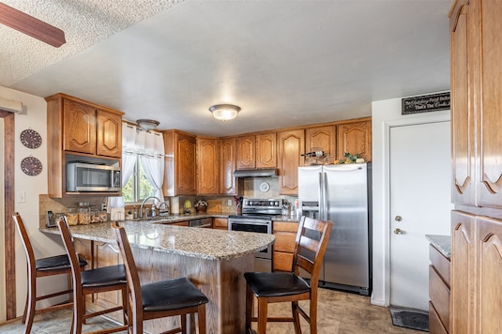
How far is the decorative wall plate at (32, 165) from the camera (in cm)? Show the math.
Opposite edges: (20, 166), (42, 166)
Physical size ≈ 23.7 cm
Apparent size = 42 − 20 = 22 px
Focal length ≈ 260 px
Depth = focal length × physical size ÷ apparent size = 260 × 23.7 ÷ 22 = 280.1 cm
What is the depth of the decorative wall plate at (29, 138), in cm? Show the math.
Opposite edges: (19, 138), (42, 138)
Physical size ≈ 23.8 cm
Apparent size = 42 − 19 = 23 px
Depth = focal length × physical size ÷ apparent size = 260 × 23.8 ÷ 23 = 269.0 cm
